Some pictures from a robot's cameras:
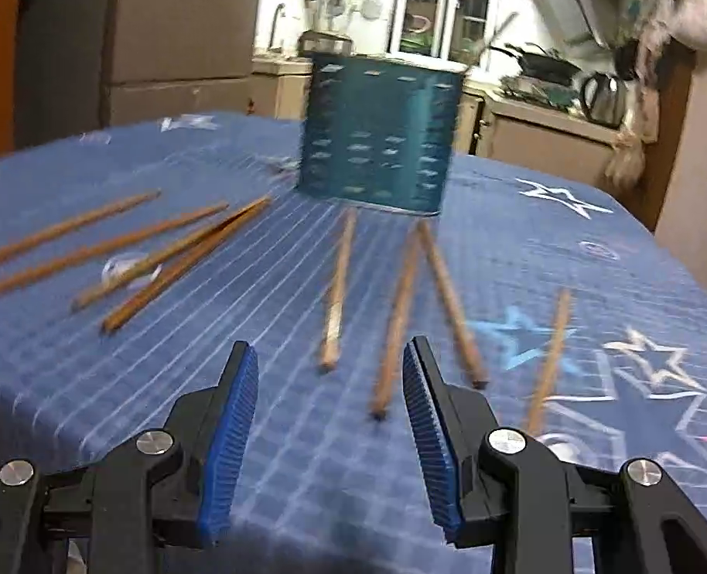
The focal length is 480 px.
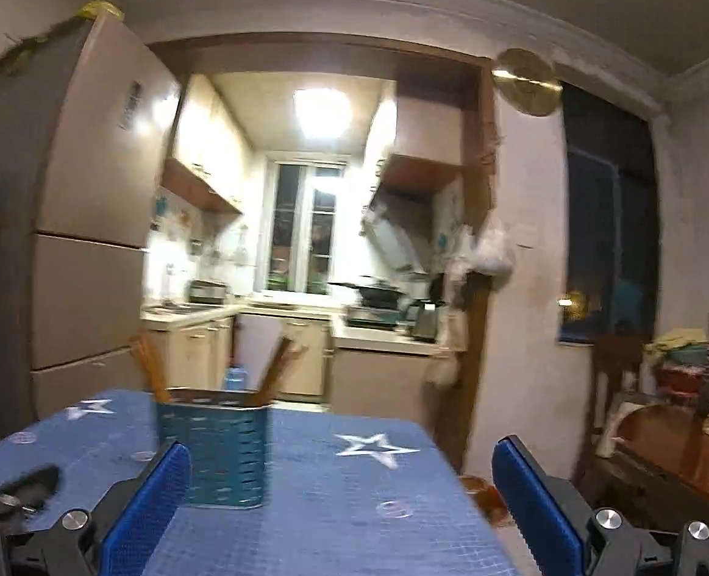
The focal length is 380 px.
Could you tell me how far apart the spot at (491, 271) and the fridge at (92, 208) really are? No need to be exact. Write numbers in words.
one hundred thirty-eight centimetres

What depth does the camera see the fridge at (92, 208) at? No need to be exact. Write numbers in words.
eighty-eight centimetres

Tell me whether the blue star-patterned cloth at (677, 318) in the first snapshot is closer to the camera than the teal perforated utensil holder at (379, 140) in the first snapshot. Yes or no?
yes

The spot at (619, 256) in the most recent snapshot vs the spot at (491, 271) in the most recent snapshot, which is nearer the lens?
the spot at (491, 271) in the most recent snapshot

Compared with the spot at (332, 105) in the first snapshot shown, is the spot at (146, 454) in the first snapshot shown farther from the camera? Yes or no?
no

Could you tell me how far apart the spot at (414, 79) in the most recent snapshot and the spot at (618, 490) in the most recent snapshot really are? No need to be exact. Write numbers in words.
two hundred five centimetres

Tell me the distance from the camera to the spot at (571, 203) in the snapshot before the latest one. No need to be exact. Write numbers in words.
sixty centimetres

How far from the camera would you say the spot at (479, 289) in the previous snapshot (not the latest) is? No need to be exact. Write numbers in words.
thirty-two centimetres

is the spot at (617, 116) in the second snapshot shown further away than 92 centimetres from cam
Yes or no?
yes

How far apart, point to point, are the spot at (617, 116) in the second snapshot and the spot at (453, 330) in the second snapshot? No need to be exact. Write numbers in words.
one hundred sixty-four centimetres

